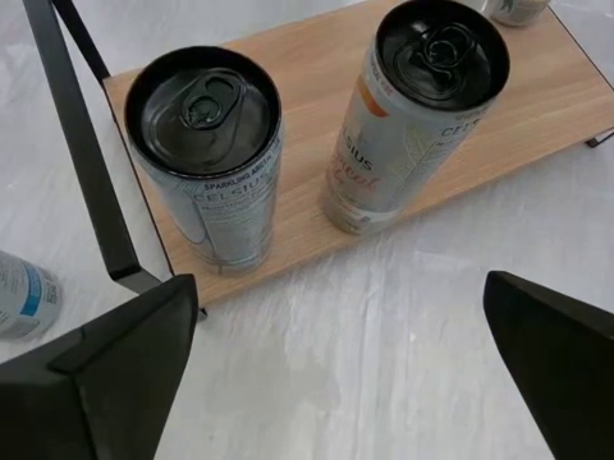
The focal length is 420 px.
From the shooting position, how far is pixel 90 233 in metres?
0.325

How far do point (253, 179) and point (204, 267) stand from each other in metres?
0.149

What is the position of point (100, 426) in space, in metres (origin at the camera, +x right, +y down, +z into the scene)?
(-0.032, 0.030, 0.063)

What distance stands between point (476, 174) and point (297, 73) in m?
0.161

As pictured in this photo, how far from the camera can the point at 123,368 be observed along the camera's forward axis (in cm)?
6.9

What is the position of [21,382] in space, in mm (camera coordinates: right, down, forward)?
(-34, 18, 49)

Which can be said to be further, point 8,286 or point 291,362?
point 291,362

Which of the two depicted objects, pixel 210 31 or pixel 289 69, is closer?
pixel 289 69

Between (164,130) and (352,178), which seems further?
(352,178)

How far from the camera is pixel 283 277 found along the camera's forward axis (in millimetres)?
329

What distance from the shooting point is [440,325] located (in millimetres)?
329

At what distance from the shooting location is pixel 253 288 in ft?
1.061

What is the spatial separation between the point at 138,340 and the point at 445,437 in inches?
11.57

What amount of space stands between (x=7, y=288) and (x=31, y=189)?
0.402ft

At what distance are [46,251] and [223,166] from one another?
0.807ft

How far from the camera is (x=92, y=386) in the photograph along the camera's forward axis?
61 millimetres

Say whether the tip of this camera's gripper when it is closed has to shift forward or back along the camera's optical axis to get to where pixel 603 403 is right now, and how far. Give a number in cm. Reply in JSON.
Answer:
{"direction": "back", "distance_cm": 3.5}

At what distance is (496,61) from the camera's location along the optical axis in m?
0.167

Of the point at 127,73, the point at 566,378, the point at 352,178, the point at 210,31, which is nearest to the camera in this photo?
the point at 566,378

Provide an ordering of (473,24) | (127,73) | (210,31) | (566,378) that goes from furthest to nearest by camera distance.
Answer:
(210,31) → (127,73) → (473,24) → (566,378)

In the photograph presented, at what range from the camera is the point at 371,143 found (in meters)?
0.196

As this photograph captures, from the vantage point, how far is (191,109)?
14.8 cm

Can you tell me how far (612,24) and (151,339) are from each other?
0.578 metres

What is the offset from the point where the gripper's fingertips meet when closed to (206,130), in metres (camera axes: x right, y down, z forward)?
(-0.044, -0.054, 0.037)

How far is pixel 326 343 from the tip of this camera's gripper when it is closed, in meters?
0.217

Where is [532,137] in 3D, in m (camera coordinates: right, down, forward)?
(0.182, -0.075, 0.340)

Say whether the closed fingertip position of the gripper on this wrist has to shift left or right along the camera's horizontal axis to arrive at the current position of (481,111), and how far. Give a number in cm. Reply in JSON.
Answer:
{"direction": "right", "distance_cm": 5.9}
